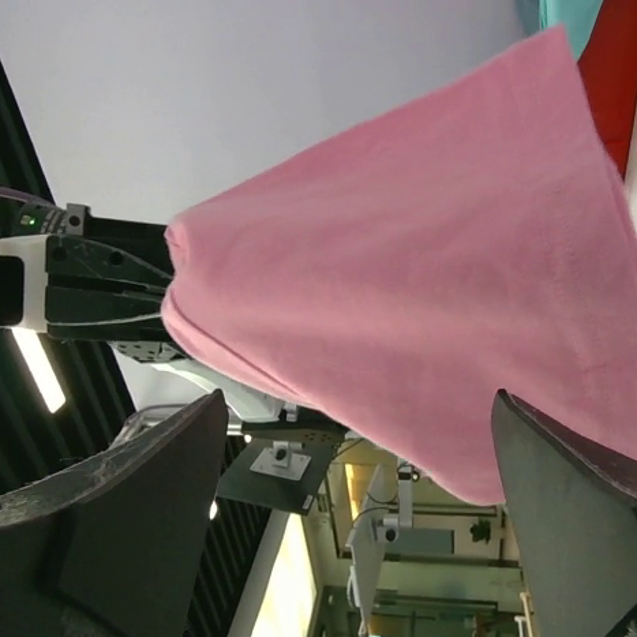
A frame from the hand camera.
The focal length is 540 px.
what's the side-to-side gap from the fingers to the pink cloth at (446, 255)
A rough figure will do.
Something like 3 cm right.
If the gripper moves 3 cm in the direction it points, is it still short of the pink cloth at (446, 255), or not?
yep
